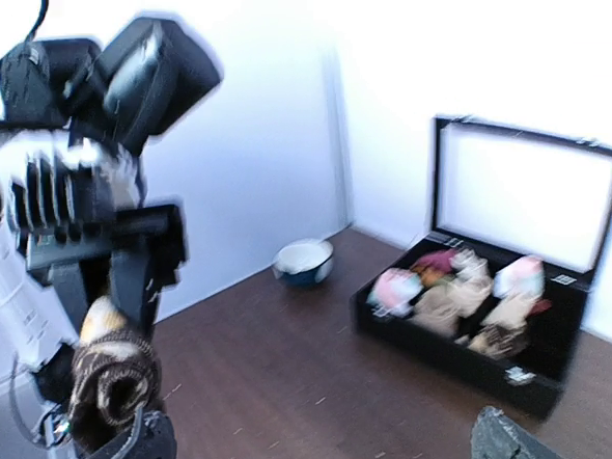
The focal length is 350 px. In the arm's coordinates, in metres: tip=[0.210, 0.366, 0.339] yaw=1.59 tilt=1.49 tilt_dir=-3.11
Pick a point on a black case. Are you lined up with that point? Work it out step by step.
Black case: pixel (529, 379)
Where the gripper would land, going straight down: below the picture
Error right in the picture ~ 0.234 m
Error up in the picture ~ 0.189 m
Picture right, in the arm's axes = (cos(yaw), sin(yaw)) = (cos(1.59), sin(1.59)) = (-0.019, 1.000)
Picture up, in the arm's axes = (-sin(yaw), cos(yaw)) = (-1.000, -0.019)
Move = error right * picture right + error up * picture up = 0.234 * (-0.019, 1.000) + 0.189 * (-1.000, -0.019) = (-0.193, 0.230) m
New position = tip + move = (0.210, 0.366) + (-0.193, 0.230) = (0.017, 0.596) m
Length of the move = sqrt((-0.193)**2 + 0.230**2) = 0.300 m
Lined up (within 0.02 m)? 0.300 >= 0.02, so no
